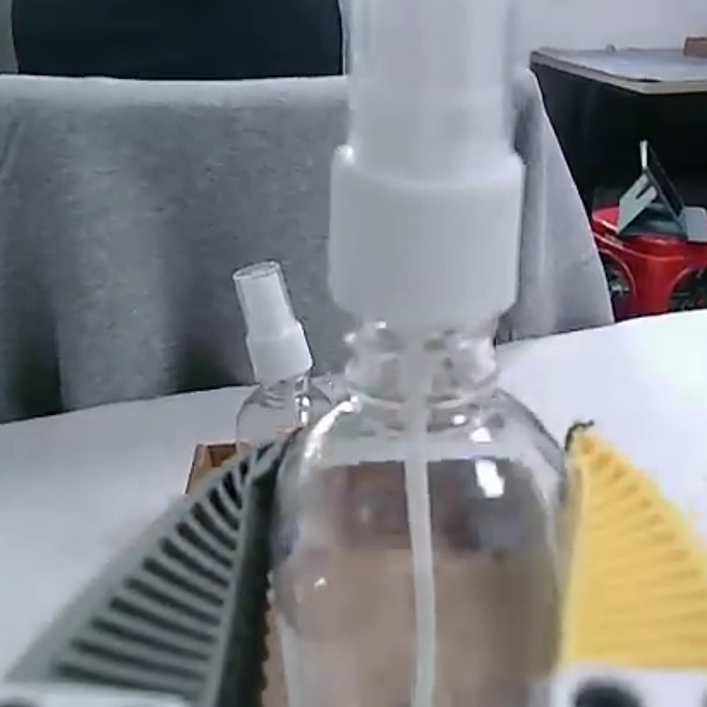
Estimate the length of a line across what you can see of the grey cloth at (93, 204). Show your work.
True size ≈ 19.2 cm
Endpoints: (93, 79), (93, 404)
Size in pixels = 404 − 79 = 325 px
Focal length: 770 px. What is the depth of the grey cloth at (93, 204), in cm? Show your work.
Distance from the camera = focal length × true size ÷ size in pixels = 770 × 19.2 ÷ 325 = 45.5 cm
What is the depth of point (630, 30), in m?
2.403
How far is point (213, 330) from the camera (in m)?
0.481
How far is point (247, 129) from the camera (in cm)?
43.5
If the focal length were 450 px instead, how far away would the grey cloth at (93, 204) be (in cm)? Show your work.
Distance from the camera = focal length × true size ÷ size in pixels = 450 × 19.2 ÷ 325 = 26.6 cm
